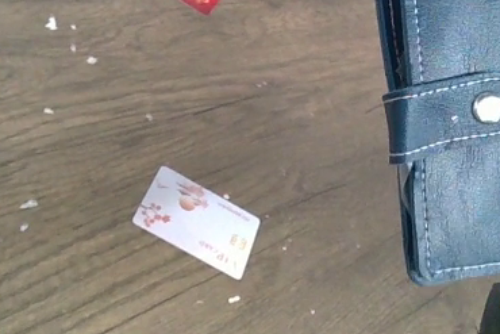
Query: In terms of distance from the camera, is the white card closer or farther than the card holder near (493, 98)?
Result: Farther
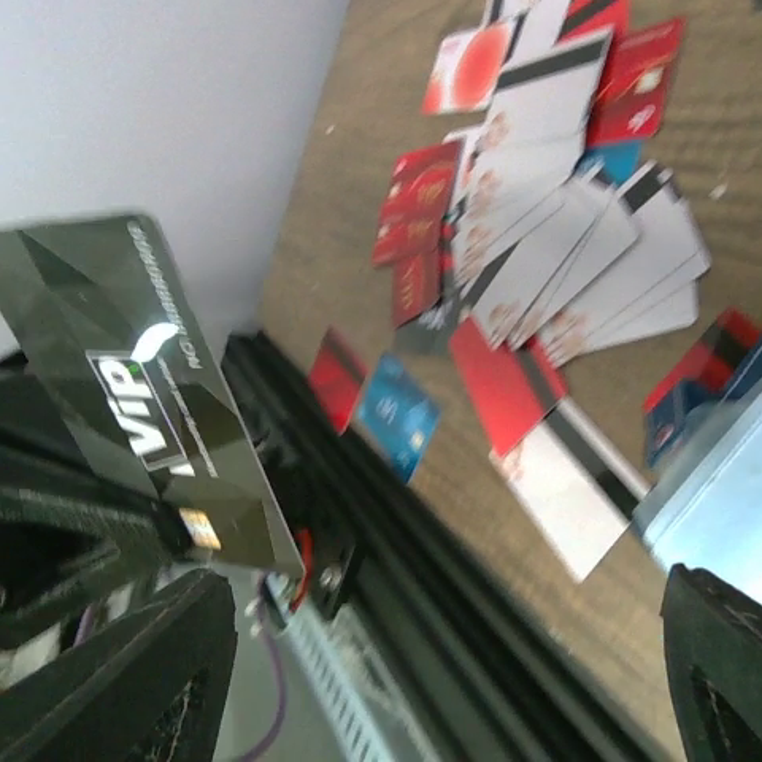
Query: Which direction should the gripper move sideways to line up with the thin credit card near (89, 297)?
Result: Left
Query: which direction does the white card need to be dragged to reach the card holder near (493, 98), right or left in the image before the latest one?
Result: Right
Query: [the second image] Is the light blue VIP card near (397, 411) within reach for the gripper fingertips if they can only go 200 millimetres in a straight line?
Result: No
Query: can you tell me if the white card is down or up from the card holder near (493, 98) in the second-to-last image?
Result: Down
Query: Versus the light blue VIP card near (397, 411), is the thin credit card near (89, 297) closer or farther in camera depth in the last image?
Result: Closer
